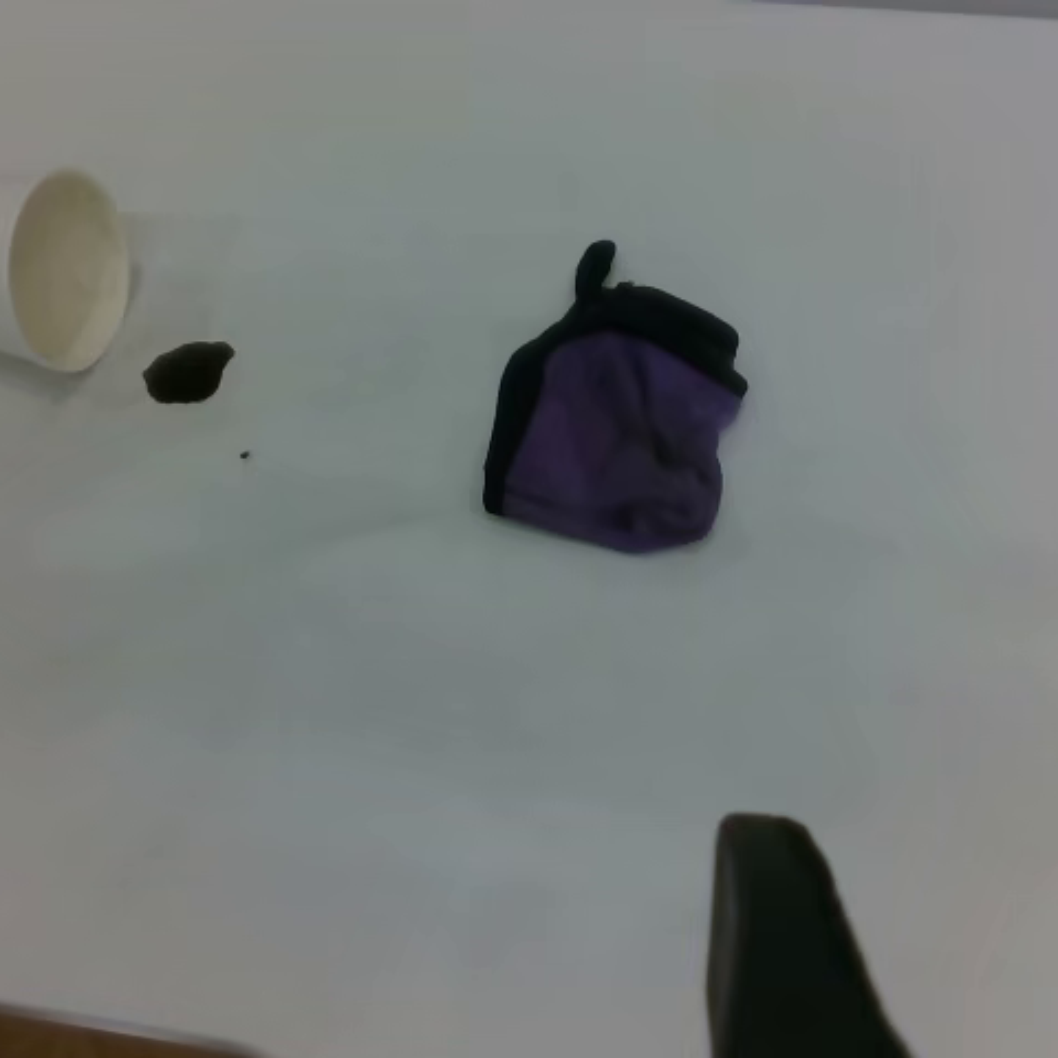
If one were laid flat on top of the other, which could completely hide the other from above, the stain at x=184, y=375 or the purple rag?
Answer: The purple rag
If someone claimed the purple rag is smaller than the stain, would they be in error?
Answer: Yes
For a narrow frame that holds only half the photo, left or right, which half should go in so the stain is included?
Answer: Left
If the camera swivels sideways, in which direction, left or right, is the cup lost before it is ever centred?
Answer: Right
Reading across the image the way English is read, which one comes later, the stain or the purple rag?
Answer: The purple rag
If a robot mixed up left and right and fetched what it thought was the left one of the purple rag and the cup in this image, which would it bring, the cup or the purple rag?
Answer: The purple rag
